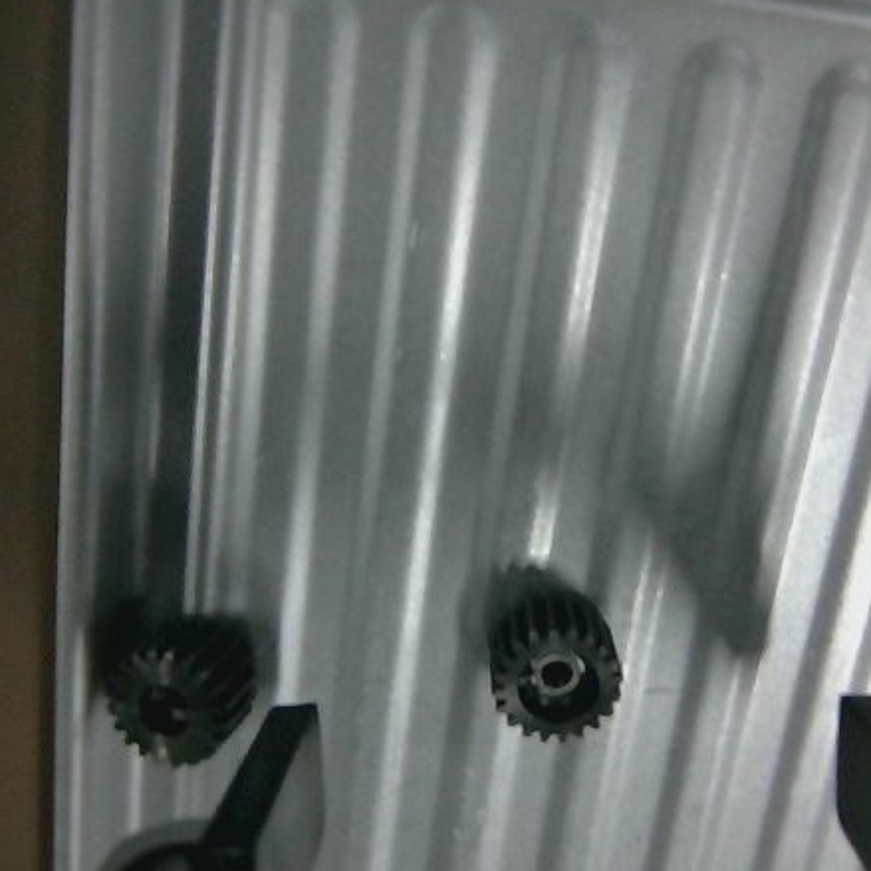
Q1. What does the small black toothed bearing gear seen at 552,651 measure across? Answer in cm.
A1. 2.0

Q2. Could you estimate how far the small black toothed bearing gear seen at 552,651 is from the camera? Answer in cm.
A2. 14.9

